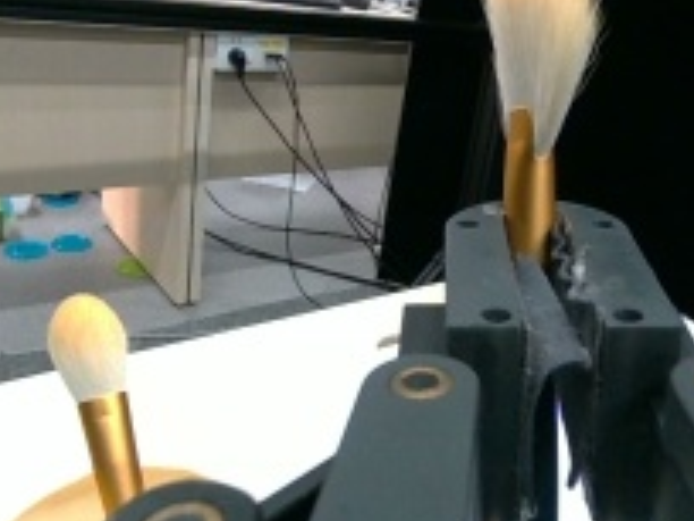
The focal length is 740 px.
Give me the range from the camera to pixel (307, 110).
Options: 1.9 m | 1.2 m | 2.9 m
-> 1.9 m
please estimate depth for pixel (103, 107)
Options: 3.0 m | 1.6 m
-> 1.6 m
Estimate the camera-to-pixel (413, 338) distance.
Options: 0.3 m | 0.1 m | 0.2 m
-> 0.1 m
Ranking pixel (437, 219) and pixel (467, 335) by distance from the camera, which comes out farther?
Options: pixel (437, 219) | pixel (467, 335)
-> pixel (437, 219)
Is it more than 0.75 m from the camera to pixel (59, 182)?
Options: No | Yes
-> Yes
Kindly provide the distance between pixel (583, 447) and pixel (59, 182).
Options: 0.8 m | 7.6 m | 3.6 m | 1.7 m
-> 1.7 m
